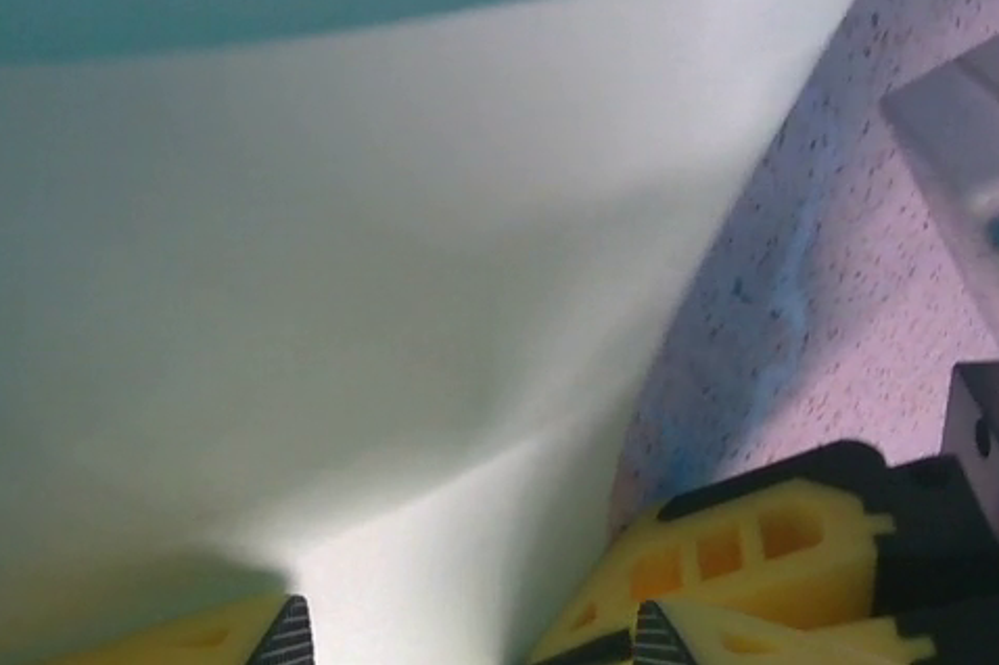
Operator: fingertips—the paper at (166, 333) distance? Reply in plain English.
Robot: Roughly 1.9 inches.
